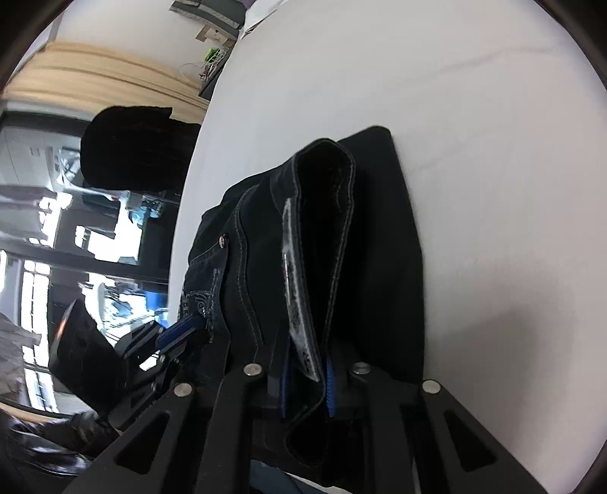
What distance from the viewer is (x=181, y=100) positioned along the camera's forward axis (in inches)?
55.91

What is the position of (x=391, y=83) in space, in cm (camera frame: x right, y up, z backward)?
(8.3, 17.3, -16.8)

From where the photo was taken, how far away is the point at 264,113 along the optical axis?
325 millimetres

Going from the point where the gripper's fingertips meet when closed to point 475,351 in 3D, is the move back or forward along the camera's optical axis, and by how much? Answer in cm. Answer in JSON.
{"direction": "back", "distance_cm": 3.2}

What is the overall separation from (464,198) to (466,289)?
55mm

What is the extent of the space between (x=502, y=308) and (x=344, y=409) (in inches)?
3.89

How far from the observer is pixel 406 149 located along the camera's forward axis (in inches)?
5.90

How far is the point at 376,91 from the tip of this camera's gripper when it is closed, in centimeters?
22.2

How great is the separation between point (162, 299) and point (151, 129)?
1.71 metres

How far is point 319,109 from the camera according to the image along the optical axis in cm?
23.2

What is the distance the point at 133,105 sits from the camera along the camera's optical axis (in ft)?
3.67

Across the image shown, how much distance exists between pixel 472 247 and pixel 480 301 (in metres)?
0.03

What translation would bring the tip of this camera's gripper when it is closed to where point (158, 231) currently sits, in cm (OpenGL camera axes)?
(-104.0, 26.2, -129.0)

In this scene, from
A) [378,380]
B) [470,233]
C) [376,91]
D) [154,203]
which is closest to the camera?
[378,380]

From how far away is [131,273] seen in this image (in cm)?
104.9

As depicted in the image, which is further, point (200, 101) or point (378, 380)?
point (200, 101)

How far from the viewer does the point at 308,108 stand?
0.25 meters

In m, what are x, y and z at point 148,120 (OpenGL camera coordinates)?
(-1.004, 0.913, -1.055)

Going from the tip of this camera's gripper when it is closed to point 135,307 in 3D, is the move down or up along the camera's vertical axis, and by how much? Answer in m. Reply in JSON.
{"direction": "down", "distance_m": 0.427}

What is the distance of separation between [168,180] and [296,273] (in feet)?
5.01

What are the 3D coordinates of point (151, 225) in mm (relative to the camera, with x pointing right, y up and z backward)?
(-1081, 264, -1384)

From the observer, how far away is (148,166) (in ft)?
3.76

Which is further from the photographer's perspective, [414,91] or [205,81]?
[205,81]

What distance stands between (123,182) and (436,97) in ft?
5.19

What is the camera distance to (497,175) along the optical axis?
4.00 inches

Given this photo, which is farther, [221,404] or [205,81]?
[205,81]

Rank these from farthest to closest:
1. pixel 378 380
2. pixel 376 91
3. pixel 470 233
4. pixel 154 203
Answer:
pixel 154 203 > pixel 376 91 > pixel 470 233 > pixel 378 380
